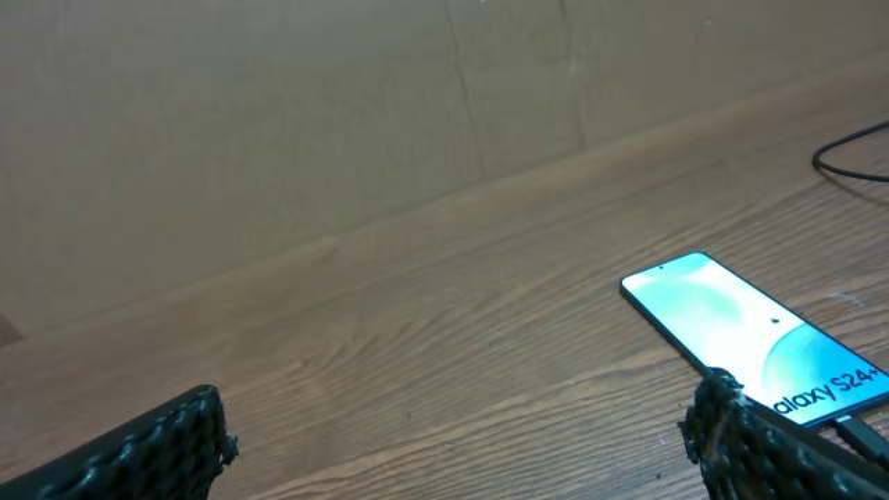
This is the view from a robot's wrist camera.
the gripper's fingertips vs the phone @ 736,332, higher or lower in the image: lower
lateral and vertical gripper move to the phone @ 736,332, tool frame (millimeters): right: 188, down: 101
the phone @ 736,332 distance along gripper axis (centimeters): 17
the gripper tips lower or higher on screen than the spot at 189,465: higher
